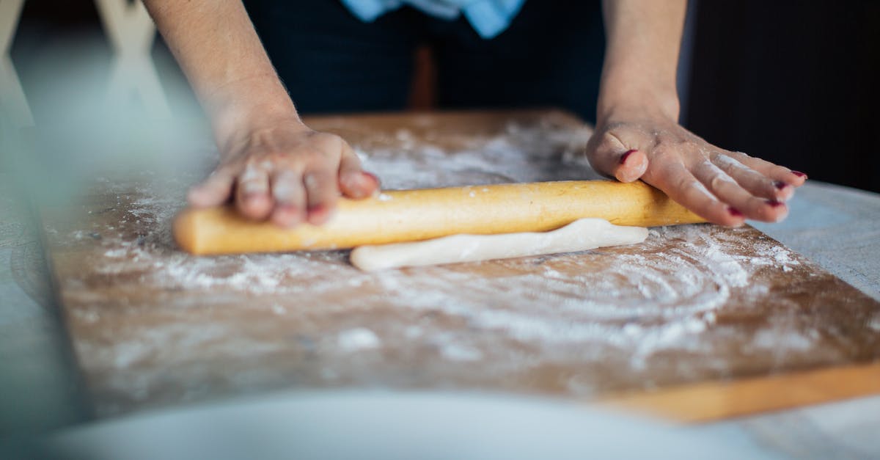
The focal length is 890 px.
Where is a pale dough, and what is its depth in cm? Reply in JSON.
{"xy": [496, 245], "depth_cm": 69.7}
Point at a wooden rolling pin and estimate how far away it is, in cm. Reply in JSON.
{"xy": [434, 216], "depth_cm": 69.9}
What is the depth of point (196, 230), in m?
0.646
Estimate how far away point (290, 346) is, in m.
0.574
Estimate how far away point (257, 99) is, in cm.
78.1
